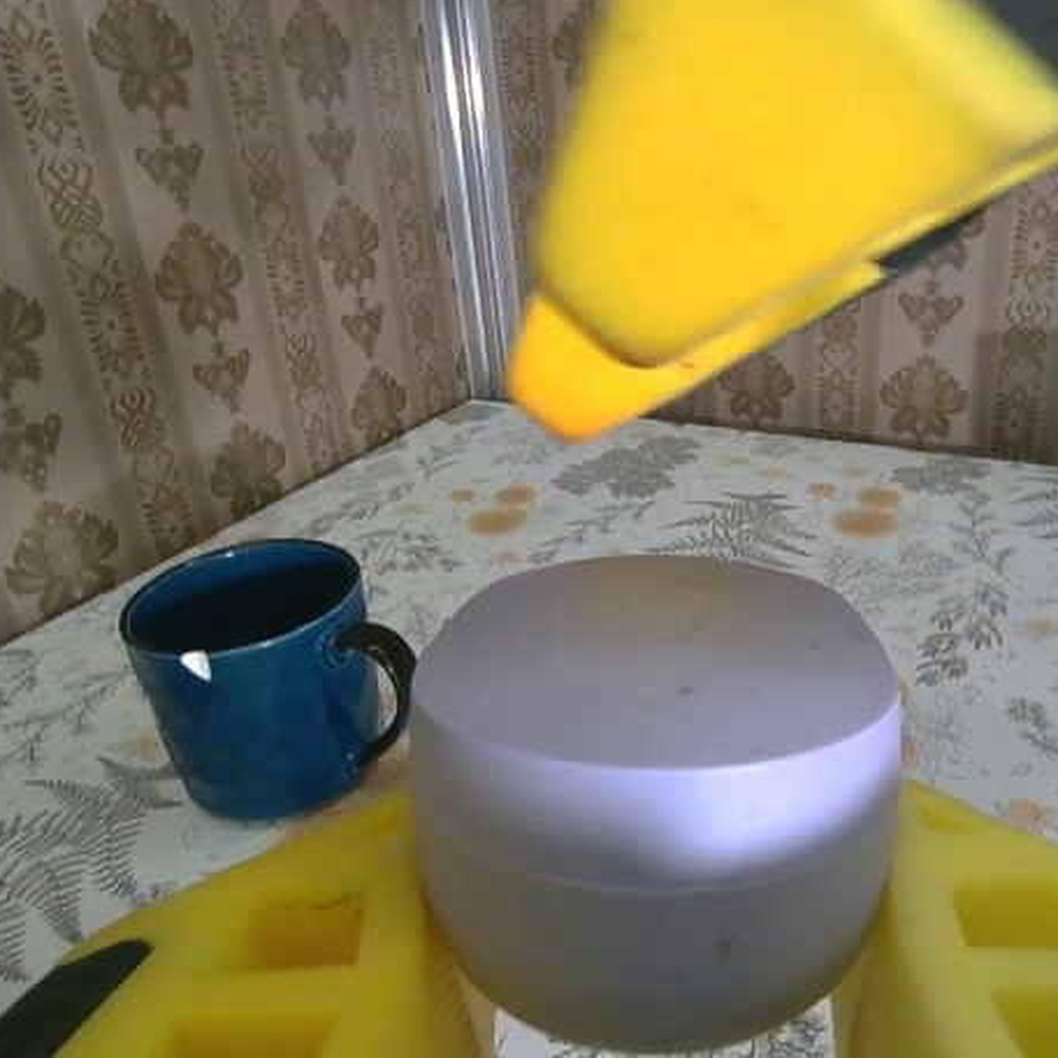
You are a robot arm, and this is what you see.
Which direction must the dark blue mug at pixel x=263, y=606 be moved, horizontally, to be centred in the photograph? right
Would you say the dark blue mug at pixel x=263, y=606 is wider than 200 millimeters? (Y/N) N
